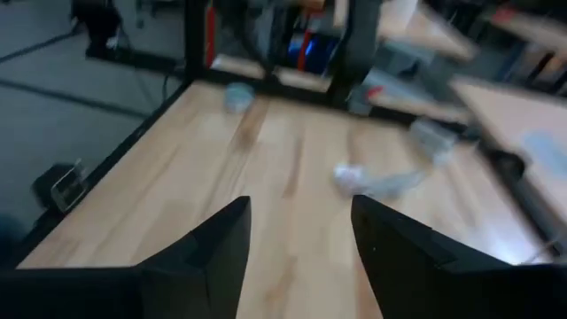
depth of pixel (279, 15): 75.2 inches
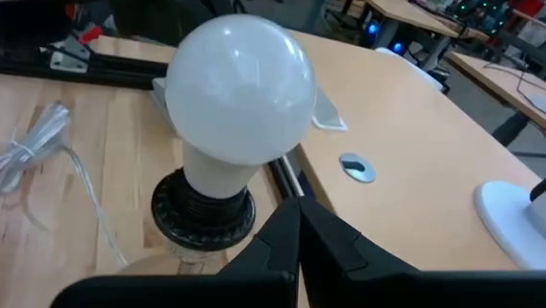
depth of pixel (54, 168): 14.8 inches
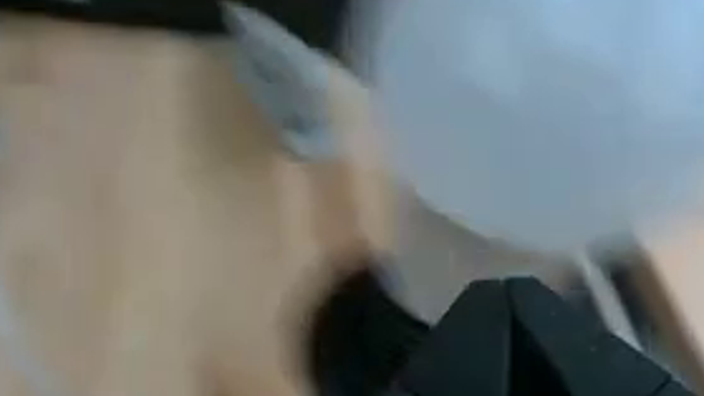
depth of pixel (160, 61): 21.9 inches
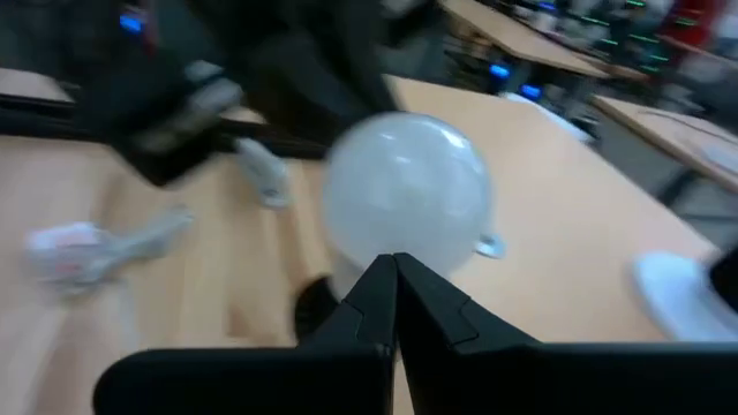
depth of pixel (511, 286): 20.3 inches
